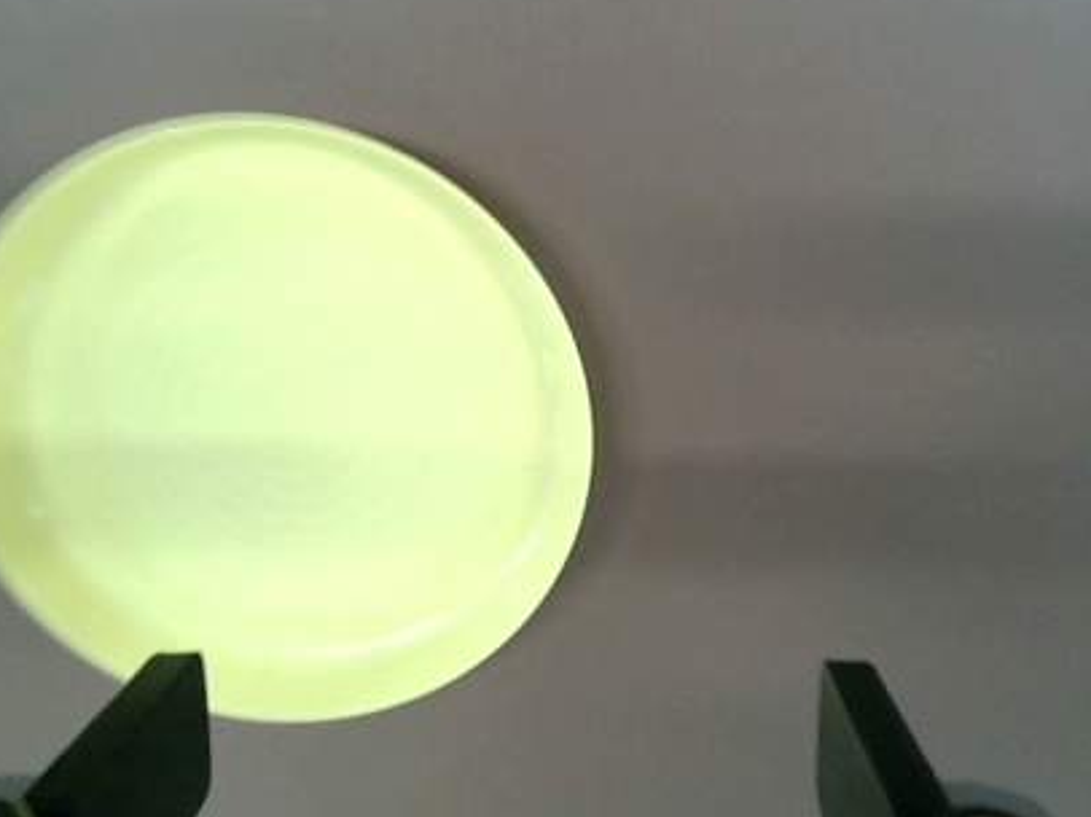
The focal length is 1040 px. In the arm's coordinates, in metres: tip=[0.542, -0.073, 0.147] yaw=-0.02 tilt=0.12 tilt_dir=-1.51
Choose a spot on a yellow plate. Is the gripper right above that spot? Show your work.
Yellow plate: pixel (267, 412)
Spot straight below the gripper: (545, 397)
Gap right in the image ≈ -0.083 m
Gap up in the image ≈ -0.006 m
Image right, in the arm's axes = (cos(yaw), sin(yaw)) = (cos(-0.02), sin(-0.02)) = (1.000, -0.020)
Image up, in the arm's axes = (-sin(yaw), cos(yaw)) = (0.020, 1.000)
Move = gap right × image right + gap up × image up = -0.083 × (1.000, -0.020) + (-0.006) × (0.020, 1.000) = (-0.083, -0.004) m
Target = tip + move = (0.542, -0.073) + (-0.083, -0.004) = (0.459, -0.077) m
Distance to move = √((-0.083)² + (-0.004)²) = 0.083 m
Lined up (within 0.02 m)? 0.083 ≥ 0.02, so no
